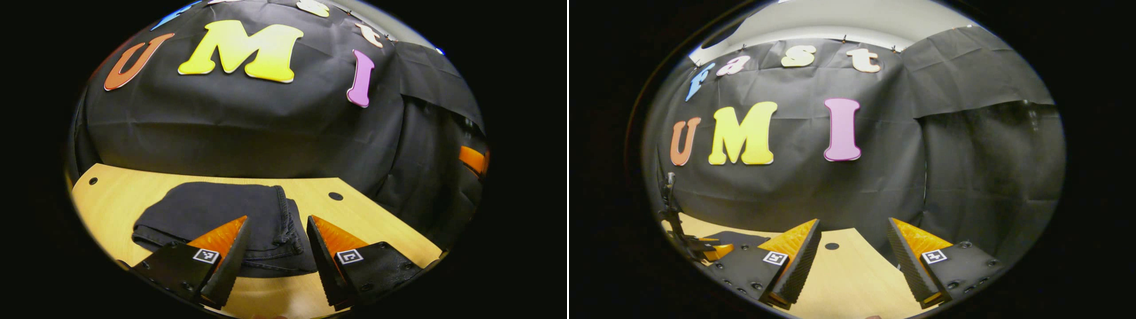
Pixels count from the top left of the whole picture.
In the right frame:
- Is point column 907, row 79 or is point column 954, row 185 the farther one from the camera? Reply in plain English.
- It's point column 907, row 79.
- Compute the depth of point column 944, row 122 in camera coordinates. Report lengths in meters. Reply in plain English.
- About 0.599 m from the camera.
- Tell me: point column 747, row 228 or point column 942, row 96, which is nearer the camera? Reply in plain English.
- That would be point column 747, row 228.
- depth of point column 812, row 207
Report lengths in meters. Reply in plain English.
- 0.594 m.
